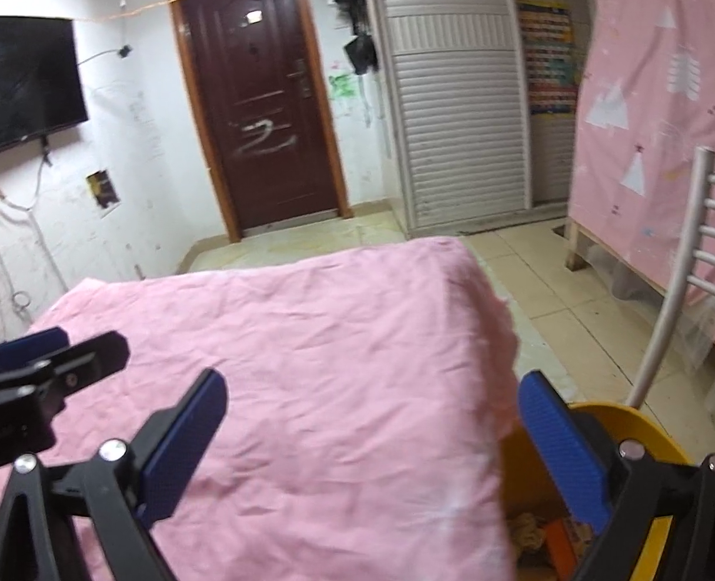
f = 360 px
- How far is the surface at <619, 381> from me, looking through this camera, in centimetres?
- 95.5 cm
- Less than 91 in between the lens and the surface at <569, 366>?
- yes
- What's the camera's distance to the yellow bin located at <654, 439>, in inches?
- 9.0 in
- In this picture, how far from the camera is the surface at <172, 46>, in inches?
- 68.7 in
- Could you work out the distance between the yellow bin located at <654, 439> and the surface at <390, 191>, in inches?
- 83.2 in
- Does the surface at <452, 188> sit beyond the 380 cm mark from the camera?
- no
